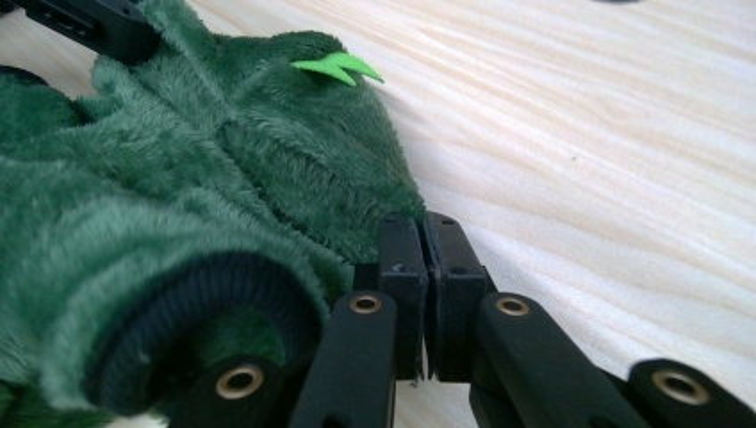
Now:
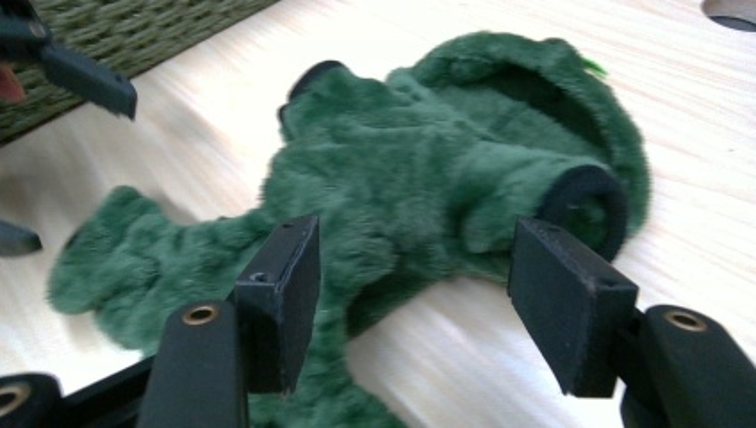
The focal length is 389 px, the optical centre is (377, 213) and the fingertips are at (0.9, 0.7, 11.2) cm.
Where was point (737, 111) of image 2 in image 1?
[586, 105]
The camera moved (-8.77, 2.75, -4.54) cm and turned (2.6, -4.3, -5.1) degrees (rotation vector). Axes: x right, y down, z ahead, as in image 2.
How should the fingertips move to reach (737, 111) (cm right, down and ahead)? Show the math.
Same point in image 1: (586, 105)
Lens distortion: small
With the camera's turn undone = (586, 105) rotated by (-2.6, 4.3, 5.1) degrees = (631, 140)
Parallax in x = 631 − 737 = -106 px
Pixels from centre = 631 − 377 = 254 px
Depth = (focal length × move right − pixels from centre × move ahead) / parallax = (389 × (-8.77) − 254 × (-4.54)) / (-106) = (-3411.53 − (-1153.16)) / (-106) = -2258.37 / (-106) = 21.3 cm
Right of the camera ≈ 19.9 cm
Down from the camera ≈ -5.7 cm
Offset = (right, down, depth) − fingertips = (19.9, -5.7, 21.3) − (0.9, 0.7, 11.2) = (19.0, -6.4, 10.1) cm
Between the fingers? no
